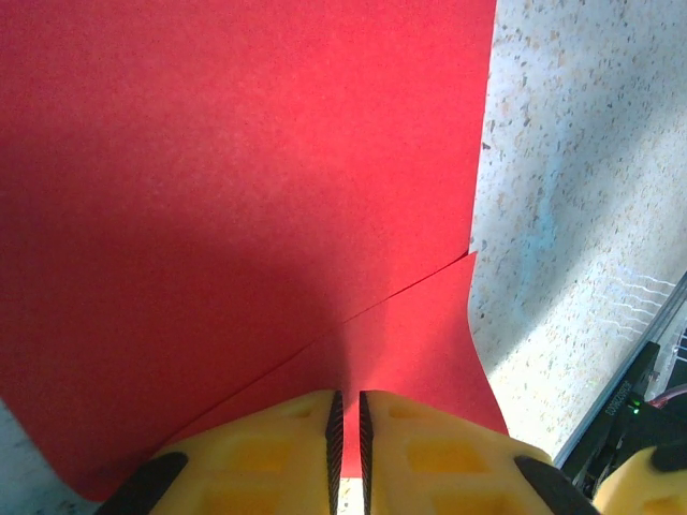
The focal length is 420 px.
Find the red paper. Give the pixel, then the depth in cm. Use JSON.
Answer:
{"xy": [216, 193], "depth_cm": 6.1}

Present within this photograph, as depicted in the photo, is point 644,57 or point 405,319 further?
point 644,57

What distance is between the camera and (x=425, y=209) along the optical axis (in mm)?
95

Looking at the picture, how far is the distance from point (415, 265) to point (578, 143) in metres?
0.09

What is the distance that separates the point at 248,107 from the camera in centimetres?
6.0

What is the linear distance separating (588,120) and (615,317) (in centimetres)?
17.7

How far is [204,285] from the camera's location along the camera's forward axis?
0.06 metres

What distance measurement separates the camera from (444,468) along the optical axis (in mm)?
65

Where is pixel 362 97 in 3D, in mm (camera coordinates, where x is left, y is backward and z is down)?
(-3, -74, -28)

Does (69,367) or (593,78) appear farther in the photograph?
(593,78)

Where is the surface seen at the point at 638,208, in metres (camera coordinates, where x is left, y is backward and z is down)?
(-0.163, -0.228, -0.027)

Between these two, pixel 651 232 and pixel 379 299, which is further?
pixel 651 232

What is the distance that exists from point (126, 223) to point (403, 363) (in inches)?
2.94

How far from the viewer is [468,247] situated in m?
0.11

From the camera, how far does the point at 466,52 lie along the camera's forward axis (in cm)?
8.9

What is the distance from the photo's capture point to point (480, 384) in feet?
0.45

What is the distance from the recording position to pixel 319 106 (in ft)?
0.22

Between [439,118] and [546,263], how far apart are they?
95 mm
